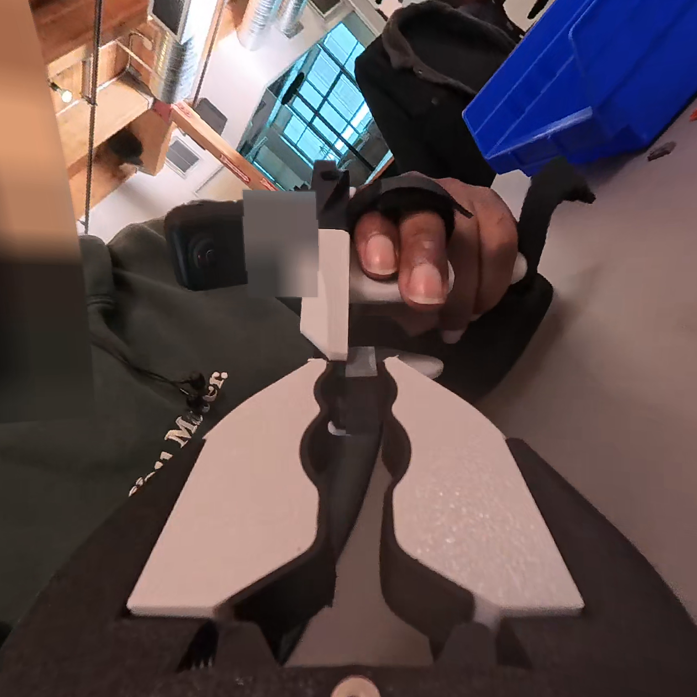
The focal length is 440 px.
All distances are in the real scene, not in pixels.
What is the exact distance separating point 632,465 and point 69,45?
496.8 cm

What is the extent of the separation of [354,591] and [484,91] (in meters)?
0.513

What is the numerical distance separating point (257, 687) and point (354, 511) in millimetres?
287

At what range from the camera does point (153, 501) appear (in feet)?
0.255

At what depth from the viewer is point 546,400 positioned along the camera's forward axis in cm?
24.5

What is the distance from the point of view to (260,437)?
0.094m

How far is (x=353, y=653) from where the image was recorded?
22.6cm

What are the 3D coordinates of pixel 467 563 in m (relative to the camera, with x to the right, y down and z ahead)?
(0.019, 0.034, 0.066)

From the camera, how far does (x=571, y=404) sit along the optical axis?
228 mm

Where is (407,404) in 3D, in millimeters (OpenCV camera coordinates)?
(14, 14, 105)

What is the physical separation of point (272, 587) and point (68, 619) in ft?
0.092

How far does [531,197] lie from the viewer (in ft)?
0.866

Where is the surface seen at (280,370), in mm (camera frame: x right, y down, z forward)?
(-56, 22, 369)

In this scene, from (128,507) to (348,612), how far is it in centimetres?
22.3

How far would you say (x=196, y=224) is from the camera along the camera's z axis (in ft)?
0.800

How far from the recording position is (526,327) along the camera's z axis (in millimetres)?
298

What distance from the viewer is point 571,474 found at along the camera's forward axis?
197 millimetres
